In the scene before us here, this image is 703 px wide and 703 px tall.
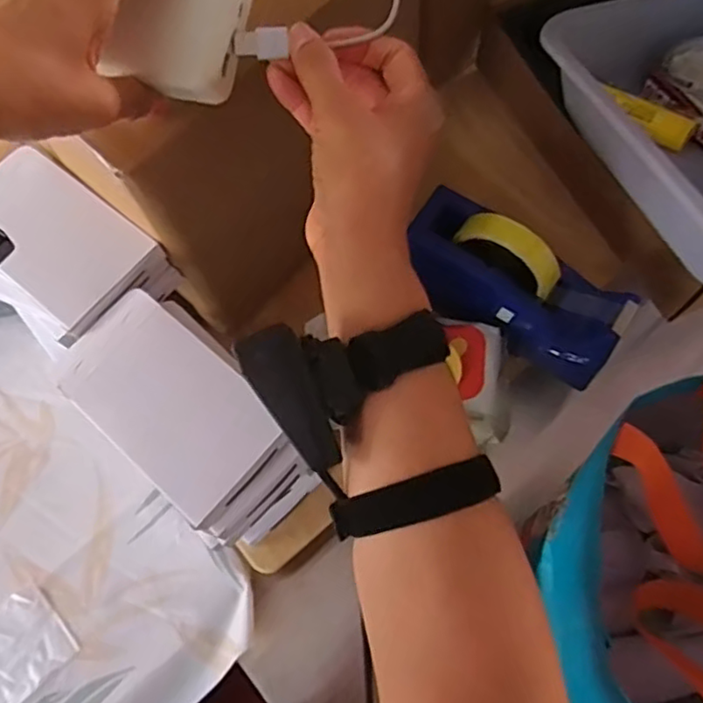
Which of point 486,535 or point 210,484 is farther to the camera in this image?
point 210,484

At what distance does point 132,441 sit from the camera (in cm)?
40.4

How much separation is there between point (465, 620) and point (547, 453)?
1.489 feet

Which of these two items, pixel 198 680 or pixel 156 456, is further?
pixel 198 680

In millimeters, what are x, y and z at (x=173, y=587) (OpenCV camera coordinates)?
(-152, 201, 538)

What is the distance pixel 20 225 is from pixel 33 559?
0.950 ft

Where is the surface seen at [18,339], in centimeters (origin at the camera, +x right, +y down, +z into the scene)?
(-33.8, -1.2, 64.2)

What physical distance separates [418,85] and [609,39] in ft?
1.267

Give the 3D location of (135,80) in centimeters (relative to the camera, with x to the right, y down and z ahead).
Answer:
(-12.1, -15.1, 35.2)

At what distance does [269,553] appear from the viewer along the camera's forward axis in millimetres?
549

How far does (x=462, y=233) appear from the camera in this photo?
0.534 meters

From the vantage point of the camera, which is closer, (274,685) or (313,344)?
(313,344)

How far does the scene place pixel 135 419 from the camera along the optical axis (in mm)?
410

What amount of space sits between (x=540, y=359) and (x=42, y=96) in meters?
0.432

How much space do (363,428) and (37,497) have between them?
0.412m

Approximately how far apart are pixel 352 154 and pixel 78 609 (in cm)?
45.5

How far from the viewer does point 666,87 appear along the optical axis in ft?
1.993

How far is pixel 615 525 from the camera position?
19.15 inches

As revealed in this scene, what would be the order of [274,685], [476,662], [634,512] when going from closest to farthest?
1. [476,662]
2. [634,512]
3. [274,685]

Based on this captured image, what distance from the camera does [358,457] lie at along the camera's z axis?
1.016 ft

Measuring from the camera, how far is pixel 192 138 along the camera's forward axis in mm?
400

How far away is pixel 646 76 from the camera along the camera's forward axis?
0.630 metres

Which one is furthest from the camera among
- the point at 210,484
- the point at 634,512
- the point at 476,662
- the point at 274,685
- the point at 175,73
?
the point at 274,685
